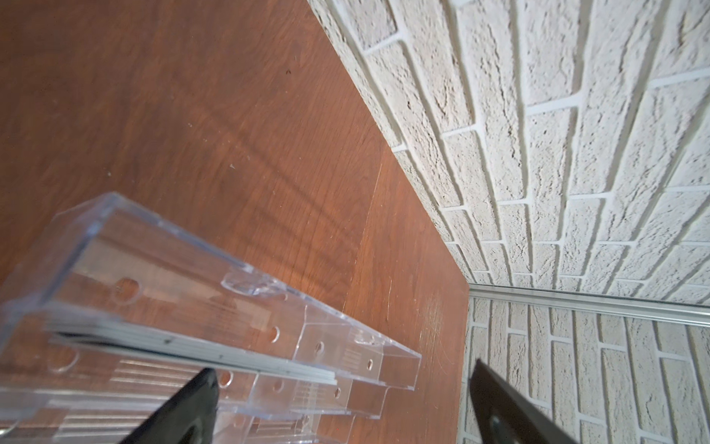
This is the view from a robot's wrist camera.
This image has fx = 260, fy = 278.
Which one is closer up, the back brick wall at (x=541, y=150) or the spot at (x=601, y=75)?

the spot at (x=601, y=75)

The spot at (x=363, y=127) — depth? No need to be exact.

32 cm

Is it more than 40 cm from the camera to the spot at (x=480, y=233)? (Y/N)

Y

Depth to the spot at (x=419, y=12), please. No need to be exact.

24 cm

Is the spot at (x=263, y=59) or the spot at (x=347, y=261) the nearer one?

the spot at (x=263, y=59)

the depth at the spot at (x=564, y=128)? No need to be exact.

31 cm

